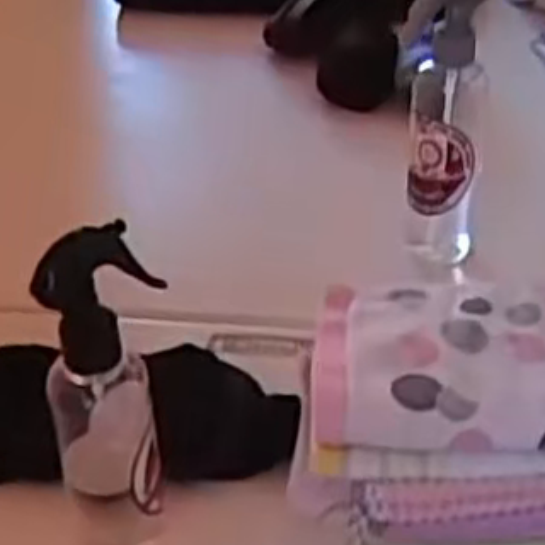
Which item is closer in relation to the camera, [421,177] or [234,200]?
[421,177]

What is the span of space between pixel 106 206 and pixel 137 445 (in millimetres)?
550

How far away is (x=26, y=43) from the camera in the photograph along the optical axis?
3.732ft

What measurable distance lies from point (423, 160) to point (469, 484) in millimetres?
259

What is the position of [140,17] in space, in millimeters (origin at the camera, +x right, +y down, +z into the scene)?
(-129, -249, 1137)

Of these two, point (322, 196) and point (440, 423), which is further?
point (322, 196)

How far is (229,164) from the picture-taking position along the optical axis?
40.74 inches

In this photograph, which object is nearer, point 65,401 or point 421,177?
point 65,401

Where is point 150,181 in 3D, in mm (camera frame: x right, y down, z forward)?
(-112, -84, 1063)

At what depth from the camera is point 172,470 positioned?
2.098 feet

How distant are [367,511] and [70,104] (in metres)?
0.630

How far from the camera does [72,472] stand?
1.867ft

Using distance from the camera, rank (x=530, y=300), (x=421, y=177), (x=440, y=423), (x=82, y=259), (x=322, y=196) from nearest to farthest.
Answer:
(x=82, y=259), (x=440, y=423), (x=530, y=300), (x=421, y=177), (x=322, y=196)

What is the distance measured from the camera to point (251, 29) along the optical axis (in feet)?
3.572

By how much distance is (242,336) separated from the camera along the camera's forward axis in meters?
0.739

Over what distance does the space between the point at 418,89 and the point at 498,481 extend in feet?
1.011

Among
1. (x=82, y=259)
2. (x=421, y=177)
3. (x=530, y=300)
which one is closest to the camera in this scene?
(x=82, y=259)

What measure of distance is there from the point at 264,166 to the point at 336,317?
411 mm

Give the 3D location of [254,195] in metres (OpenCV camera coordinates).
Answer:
(-0.016, -0.069, 1.027)

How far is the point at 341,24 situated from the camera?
1.025 metres

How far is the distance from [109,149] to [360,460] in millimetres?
583

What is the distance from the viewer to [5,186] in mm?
1055

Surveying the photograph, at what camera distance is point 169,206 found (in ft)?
3.499
